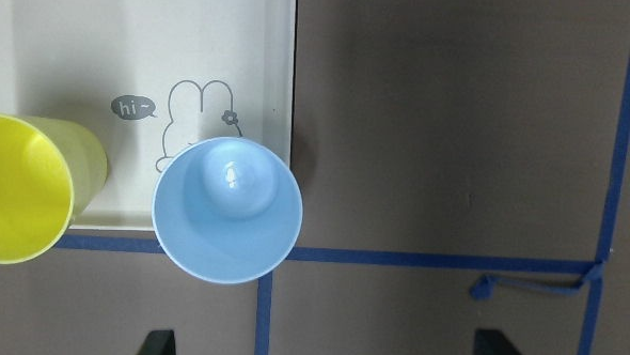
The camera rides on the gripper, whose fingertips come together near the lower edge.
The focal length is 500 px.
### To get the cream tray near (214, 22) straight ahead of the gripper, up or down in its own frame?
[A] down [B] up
[B] up

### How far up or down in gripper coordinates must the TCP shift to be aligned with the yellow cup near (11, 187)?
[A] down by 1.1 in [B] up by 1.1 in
[B] up by 1.1 in

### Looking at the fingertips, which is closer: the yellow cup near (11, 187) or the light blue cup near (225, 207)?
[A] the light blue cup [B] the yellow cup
[A] the light blue cup

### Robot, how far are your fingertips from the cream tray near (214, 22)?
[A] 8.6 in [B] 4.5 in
[A] 8.6 in

